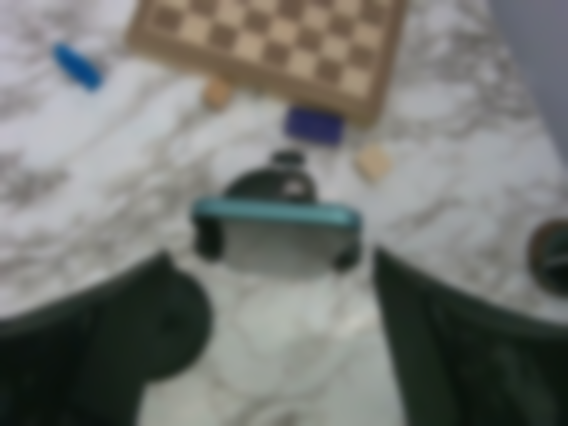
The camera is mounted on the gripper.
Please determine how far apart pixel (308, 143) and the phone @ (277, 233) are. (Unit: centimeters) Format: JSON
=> {"estimate_cm": 24.9}
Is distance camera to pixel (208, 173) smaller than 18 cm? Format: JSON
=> {"estimate": false}
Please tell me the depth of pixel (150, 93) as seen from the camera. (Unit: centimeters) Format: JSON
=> {"estimate_cm": 38.5}
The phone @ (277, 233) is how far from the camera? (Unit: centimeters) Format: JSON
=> {"estimate_cm": 16.8}
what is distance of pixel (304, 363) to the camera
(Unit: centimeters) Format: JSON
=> {"estimate_cm": 36.2}
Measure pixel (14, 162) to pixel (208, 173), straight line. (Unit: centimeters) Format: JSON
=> {"estimate_cm": 19.8}
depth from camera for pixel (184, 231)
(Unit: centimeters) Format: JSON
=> {"estimate_cm": 36.7}
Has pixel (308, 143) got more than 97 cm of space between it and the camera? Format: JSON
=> {"estimate": false}
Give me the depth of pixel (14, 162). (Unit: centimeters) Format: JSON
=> {"estimate_cm": 35.6}
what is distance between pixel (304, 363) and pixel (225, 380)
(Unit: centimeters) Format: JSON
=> {"estimate_cm": 8.3}
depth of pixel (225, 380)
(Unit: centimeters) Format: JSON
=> {"estimate_cm": 35.0}
